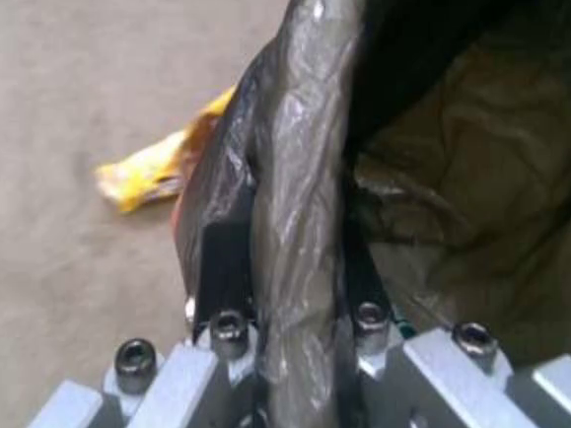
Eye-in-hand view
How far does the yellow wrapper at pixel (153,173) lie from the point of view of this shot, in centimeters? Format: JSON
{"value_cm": 46.0}
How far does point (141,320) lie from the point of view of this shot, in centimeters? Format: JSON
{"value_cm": 40.8}
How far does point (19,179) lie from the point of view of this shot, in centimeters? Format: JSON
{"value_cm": 43.9}
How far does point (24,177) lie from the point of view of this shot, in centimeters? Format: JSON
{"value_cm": 44.2}
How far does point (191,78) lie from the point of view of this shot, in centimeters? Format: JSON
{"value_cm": 57.2}
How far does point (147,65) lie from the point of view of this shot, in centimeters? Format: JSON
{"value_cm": 56.3}
